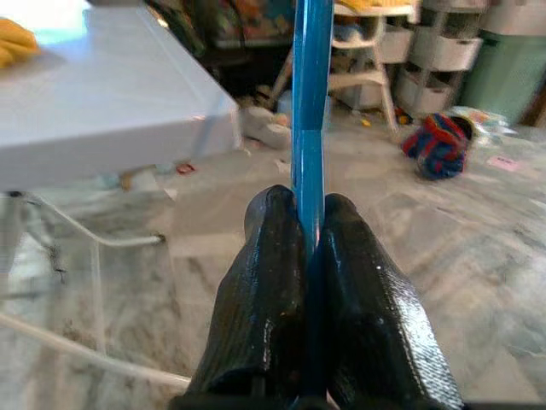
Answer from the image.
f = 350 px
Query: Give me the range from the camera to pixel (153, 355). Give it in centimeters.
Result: 86.5 cm.
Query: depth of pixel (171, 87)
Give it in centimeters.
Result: 37.0 cm.
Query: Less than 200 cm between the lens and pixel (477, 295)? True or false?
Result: True.
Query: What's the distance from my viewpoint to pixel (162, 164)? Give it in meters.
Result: 0.316 m.
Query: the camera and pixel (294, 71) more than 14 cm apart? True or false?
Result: False.
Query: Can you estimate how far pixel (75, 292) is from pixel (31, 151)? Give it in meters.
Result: 0.875 m.
